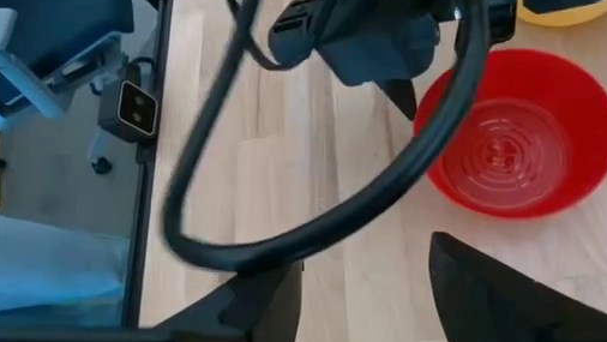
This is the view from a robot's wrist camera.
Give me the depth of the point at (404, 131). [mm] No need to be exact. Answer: 308
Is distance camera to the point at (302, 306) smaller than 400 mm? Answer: Yes.
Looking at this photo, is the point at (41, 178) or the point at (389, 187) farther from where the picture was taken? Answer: point at (41, 178)
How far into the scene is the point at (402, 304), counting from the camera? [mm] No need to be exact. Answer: 263
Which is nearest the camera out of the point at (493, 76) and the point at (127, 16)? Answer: point at (493, 76)
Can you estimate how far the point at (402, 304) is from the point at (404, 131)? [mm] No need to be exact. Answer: 132
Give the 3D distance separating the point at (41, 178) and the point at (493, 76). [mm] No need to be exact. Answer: 1779
